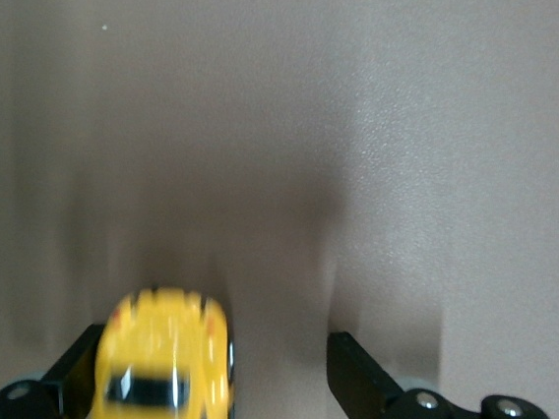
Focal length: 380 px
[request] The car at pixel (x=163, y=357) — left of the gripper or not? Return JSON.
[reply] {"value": true}
